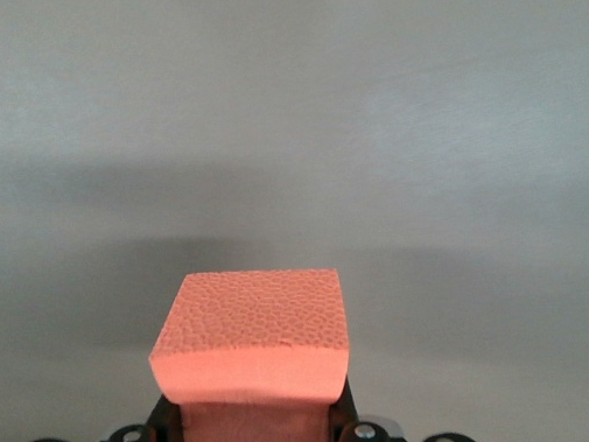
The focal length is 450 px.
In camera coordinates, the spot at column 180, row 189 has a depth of 293 millimeters.
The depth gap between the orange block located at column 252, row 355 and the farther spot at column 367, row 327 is 175 millimeters.
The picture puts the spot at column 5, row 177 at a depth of 290 millimeters.
